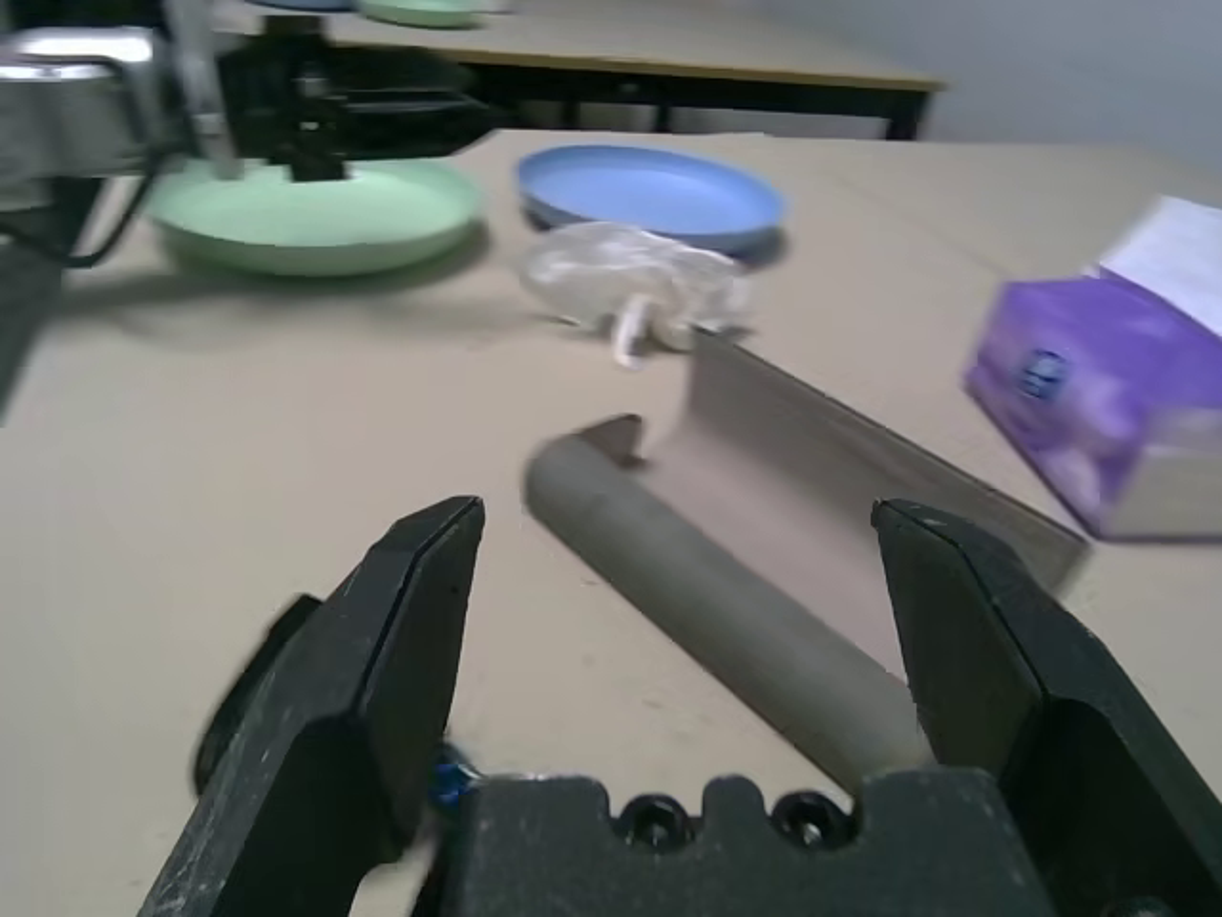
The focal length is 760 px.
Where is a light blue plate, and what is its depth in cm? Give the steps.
Location: (697, 201)
Endpoints: (519, 173), (781, 215)
Apparent span = sqrt((781 - 519)^2 + (215 - 173)^2) = 265 px
Actual span ≈ 18.1 cm
Depth = focal length * actual span / apparent span = 760 * 18.1 / 265 = 51.9 cm
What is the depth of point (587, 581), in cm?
24.1
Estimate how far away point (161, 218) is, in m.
0.388
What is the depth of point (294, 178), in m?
0.339
